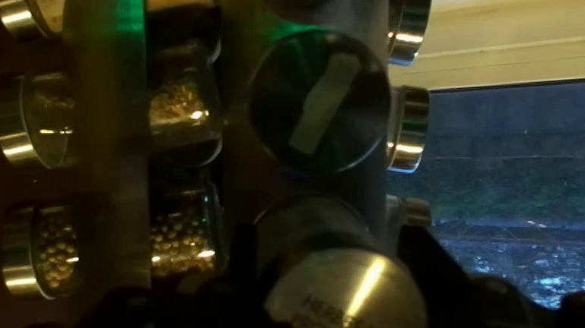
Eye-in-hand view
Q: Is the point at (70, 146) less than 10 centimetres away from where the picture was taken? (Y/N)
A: N
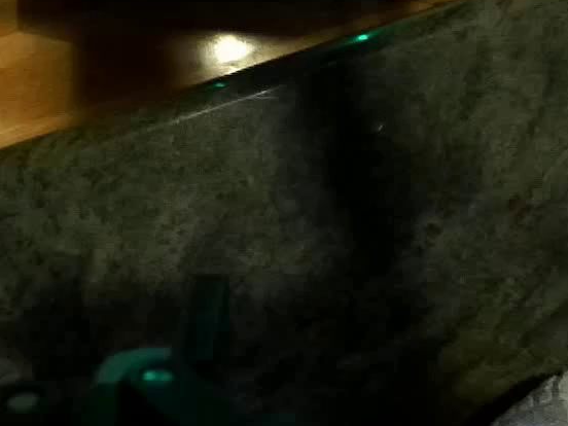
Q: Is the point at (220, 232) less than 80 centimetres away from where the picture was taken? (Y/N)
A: Y
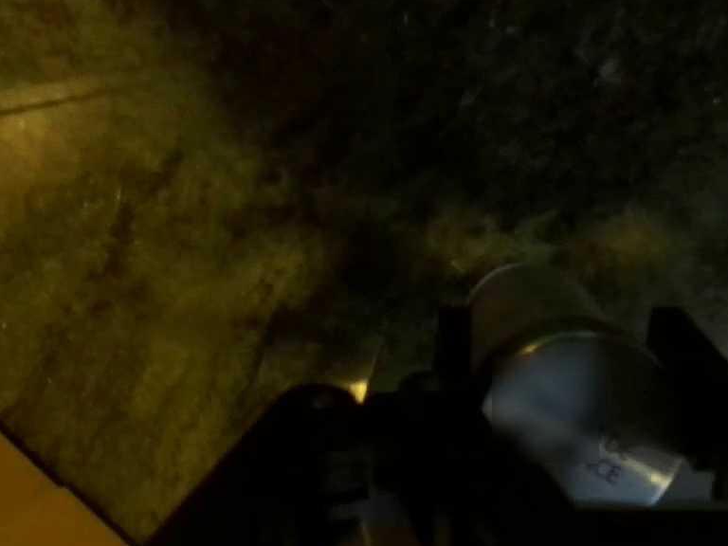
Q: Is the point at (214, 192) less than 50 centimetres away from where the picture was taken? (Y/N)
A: Y
